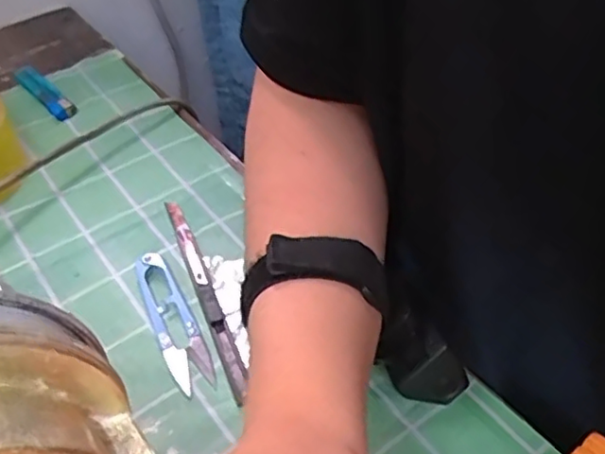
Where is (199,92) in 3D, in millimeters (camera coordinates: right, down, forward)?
(-126, -165, 787)

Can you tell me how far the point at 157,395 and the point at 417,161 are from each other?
18.7 centimetres

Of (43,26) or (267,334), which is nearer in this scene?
(267,334)

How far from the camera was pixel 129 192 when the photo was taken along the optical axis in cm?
45.3

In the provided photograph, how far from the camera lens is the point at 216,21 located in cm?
69.0

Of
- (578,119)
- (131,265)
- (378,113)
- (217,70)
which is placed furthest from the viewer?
(217,70)

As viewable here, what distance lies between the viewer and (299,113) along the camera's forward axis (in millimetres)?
334

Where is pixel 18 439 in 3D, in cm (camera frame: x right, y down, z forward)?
(-6.3, 4.7, 14.3)

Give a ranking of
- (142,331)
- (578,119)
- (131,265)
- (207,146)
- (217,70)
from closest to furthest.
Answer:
(578,119) < (142,331) < (131,265) < (207,146) < (217,70)

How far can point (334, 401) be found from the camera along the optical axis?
0.220 m

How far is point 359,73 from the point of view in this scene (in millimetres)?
305

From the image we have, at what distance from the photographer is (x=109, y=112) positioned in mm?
531

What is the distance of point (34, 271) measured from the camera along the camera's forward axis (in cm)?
41.1

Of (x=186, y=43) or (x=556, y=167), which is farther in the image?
(x=186, y=43)

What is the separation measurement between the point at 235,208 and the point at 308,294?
0.633 feet

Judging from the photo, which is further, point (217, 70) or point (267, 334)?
point (217, 70)

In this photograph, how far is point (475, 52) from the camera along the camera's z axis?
24.3cm

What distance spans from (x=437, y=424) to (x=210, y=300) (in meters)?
0.148

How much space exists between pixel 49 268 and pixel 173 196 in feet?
0.307

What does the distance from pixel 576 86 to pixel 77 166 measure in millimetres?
360

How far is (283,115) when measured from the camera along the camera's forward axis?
33.5 centimetres

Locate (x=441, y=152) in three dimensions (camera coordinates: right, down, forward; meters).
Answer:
(0.062, -0.033, 0.284)

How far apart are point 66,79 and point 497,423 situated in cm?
43.8
